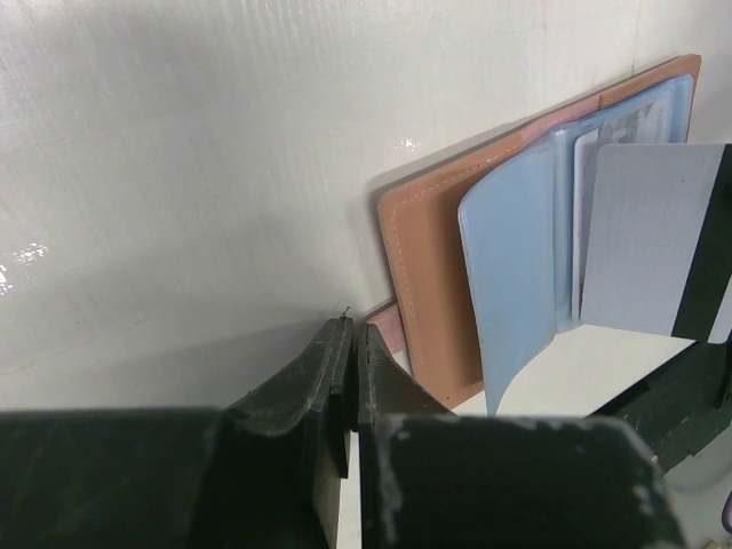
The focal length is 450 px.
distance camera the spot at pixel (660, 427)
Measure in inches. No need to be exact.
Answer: approximately 13 inches
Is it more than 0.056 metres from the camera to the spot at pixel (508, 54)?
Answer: yes
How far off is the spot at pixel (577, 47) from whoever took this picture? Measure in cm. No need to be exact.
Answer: approximately 15 centimetres
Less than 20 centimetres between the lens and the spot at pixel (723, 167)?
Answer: yes
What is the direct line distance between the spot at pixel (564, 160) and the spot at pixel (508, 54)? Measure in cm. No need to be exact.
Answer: approximately 4 centimetres
